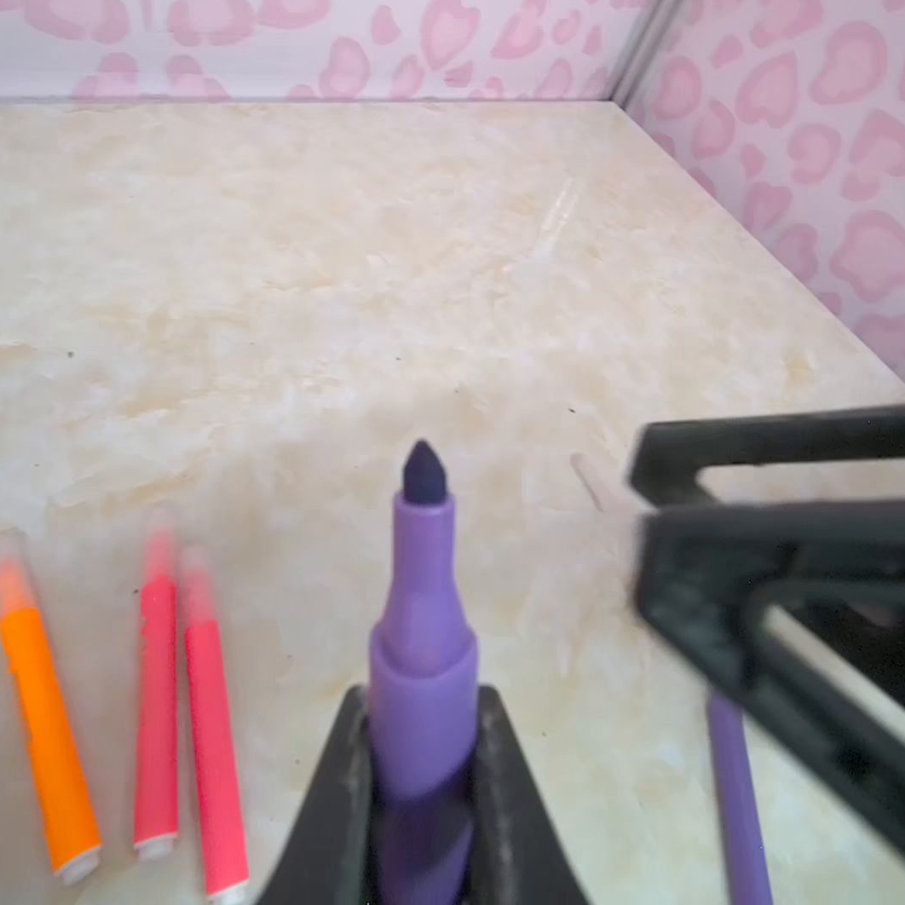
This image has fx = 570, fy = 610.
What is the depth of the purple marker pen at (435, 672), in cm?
6.9
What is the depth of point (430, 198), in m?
0.526
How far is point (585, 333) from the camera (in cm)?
47.1
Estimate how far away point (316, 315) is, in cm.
40.5
